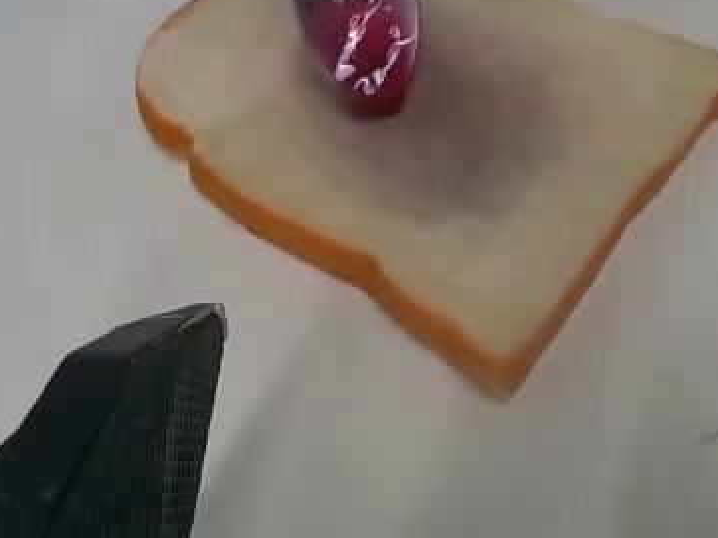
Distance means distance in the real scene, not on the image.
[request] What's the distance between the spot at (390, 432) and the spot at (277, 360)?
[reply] About 2.8 centimetres
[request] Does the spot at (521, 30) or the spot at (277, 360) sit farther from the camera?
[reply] The spot at (521, 30)
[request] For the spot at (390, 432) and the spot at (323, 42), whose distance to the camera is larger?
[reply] The spot at (323, 42)
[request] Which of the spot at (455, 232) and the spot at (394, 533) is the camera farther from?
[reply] The spot at (455, 232)
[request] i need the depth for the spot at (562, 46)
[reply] About 19.6 centimetres
